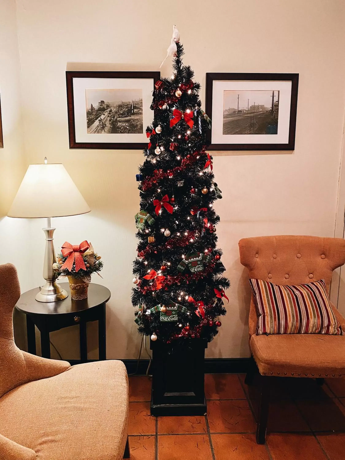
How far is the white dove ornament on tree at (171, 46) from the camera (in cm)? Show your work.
Edges: (175, 25), (161, 67)
Actual size ~ 23.8 cm
Size in pixels = sqrt((175 - 161)**2 + (67 - 25)**2) = 44 px
Focal length ~ 360 px
Distance from the camera = focal length * actual size / size in pixels = 360 * 23.8 / 44 = 194.7 cm
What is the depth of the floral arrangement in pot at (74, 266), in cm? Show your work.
Edges: (82, 241), (81, 300)
Actual size ~ 34.9 cm
Size in pixels = sqrt((82 - 81)**2 + (300 - 241)**2) = 59 px
Distance from the camera = focal length * actual size / size in pixels = 360 * 34.9 / 59 = 212.9 cm
